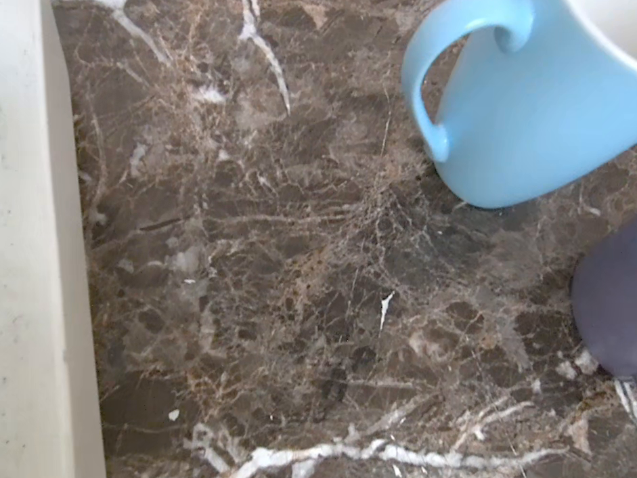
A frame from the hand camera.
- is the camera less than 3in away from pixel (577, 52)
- No
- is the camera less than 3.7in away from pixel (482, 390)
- No
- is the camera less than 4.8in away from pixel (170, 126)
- No
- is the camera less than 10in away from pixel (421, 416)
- Yes
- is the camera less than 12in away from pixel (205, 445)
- Yes
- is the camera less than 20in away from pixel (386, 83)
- Yes
